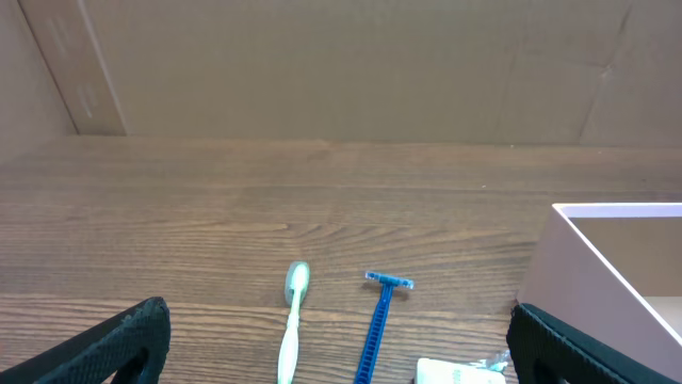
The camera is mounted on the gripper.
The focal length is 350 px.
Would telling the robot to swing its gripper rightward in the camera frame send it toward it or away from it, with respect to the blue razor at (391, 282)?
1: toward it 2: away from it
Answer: 1
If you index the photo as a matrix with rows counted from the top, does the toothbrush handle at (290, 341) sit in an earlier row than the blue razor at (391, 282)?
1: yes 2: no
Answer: 2
